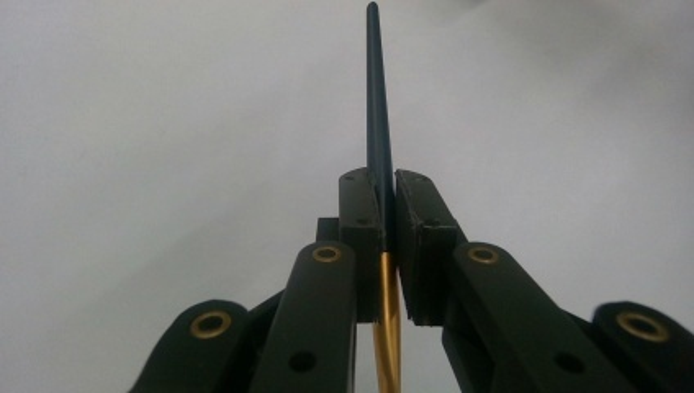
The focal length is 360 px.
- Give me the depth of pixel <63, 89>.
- 20.5 cm.
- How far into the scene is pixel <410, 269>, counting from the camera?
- 8.1 cm.
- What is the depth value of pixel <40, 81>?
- 20.6 cm.
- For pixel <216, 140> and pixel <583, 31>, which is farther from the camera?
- Pixel <583, 31>.
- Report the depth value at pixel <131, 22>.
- 23.2 cm.
